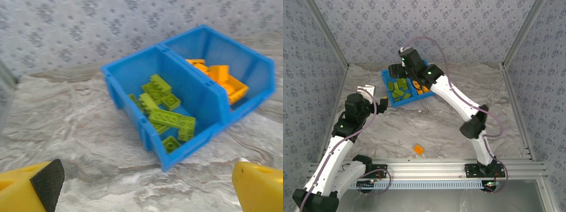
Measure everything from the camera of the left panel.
[request] Tell me how far into the scene the blue bin located at x=190, y=148 sits, measured from the camera. (Unit: mm) A rough figure will do. Answer in a sentence.
[reply] The camera is separated from the blue bin located at x=190, y=148 by 309 millimeters.
[request] The thin divider located at x=199, y=88 is how far from the camera, in mm? A rough figure will do. Answer in a sentence.
[reply] The estimated depth of the thin divider located at x=199, y=88 from the camera is 332 millimeters.
[request] Looking at this photo, what's the depth of the point at x=94, y=166, in mm? A rough figure will do. Answer in a sentence.
[reply] Along the camera's viewing axis, the point at x=94, y=166 is 355 millimeters out.
[request] The point at x=58, y=112 nearer to the lens than the point at x=21, y=79? Reply YES or NO.
[reply] YES
[request] What distance separates the point at x=36, y=15 from the thin divider located at x=199, y=88, in mm? A rough figure will do. Answer in a sentence.
[reply] The Euclidean distance from the point at x=36, y=15 to the thin divider located at x=199, y=88 measures 456 millimeters.
[request] Estimate how far from the lens the point at x=86, y=176 is. (Unit: mm) A rough figure will do. Answer in a sentence.
[reply] From where the picture was taken, the point at x=86, y=176 is about 343 millimeters away.
